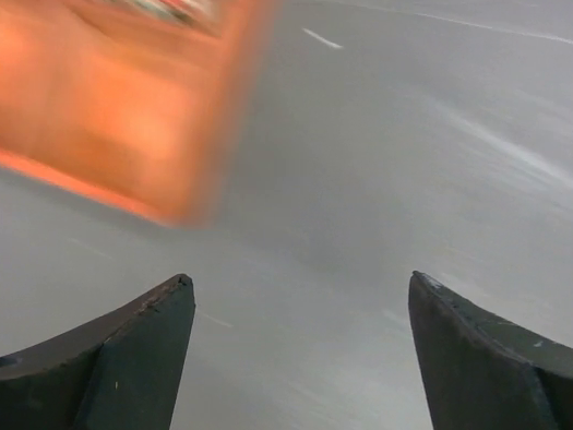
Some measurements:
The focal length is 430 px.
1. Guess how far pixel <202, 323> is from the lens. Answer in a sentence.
The estimated depth of pixel <202, 323> from the camera is 24.4 cm.
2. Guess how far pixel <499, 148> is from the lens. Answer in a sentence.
The estimated depth of pixel <499, 148> from the camera is 22.1 cm.
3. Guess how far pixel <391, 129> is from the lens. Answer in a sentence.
The estimated depth of pixel <391, 129> from the camera is 23.1 cm.
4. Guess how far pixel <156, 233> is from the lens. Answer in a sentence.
The estimated depth of pixel <156, 233> from the camera is 25.1 cm.
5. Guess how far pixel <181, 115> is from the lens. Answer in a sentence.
The estimated depth of pixel <181, 115> from the camera is 24.8 cm.
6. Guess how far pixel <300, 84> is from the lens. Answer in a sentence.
The estimated depth of pixel <300, 84> from the camera is 24.0 cm.
